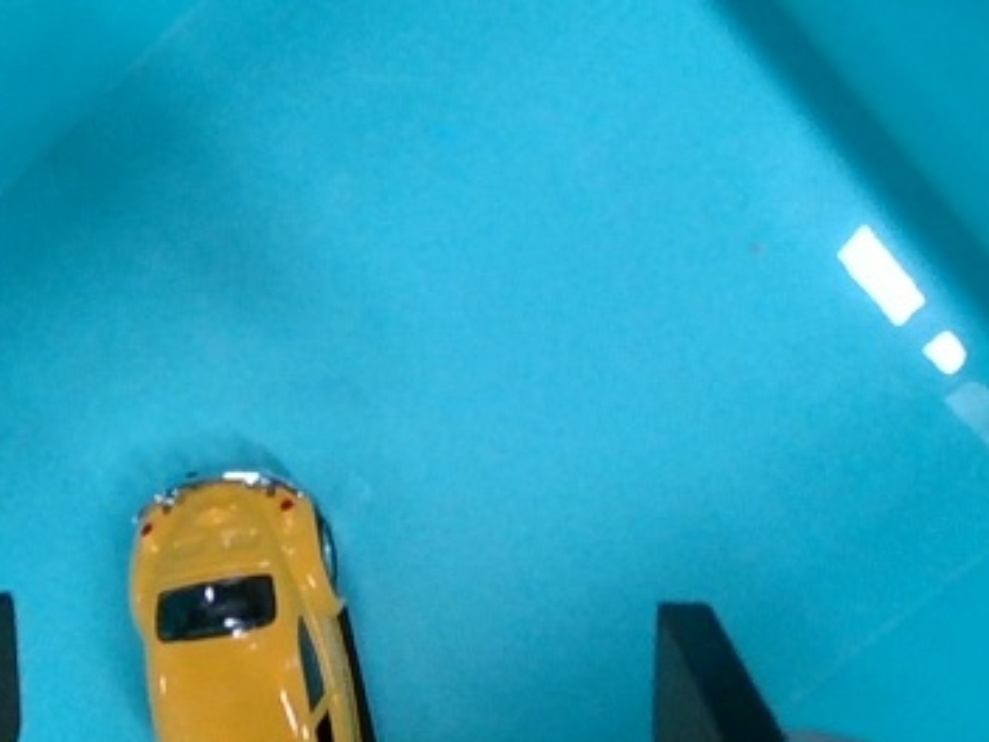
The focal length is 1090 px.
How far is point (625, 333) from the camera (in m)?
0.26
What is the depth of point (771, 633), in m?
0.26
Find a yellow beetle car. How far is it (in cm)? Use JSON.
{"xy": [257, 695], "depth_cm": 23.5}
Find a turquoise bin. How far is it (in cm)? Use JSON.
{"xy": [532, 82], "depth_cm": 24.9}
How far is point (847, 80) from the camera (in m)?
0.24
